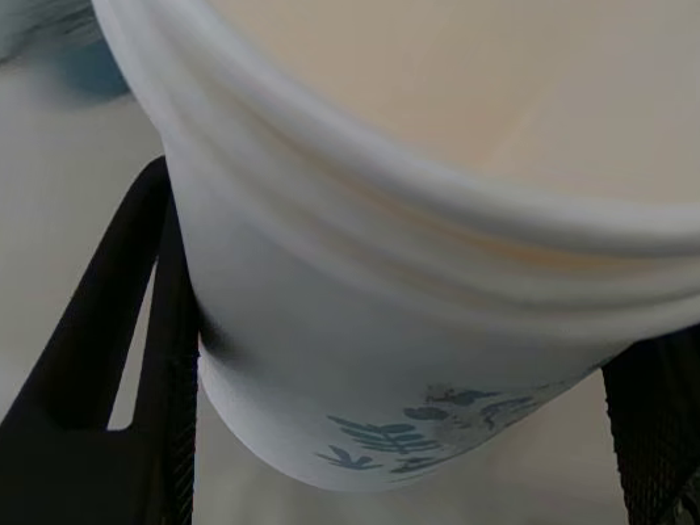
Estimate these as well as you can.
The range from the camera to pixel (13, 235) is five hundred seventy-six millimetres.
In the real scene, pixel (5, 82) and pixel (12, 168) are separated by one hundred twenty-four millimetres, point to point.
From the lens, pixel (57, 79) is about six hundred ninety-four millimetres away.
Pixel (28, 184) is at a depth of six hundred nine millimetres.
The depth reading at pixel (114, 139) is six hundred twenty-one millimetres.
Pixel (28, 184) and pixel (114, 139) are seventy millimetres apart.
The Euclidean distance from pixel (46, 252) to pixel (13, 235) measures thirty-eight millimetres.
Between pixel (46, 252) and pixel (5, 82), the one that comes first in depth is pixel (46, 252).
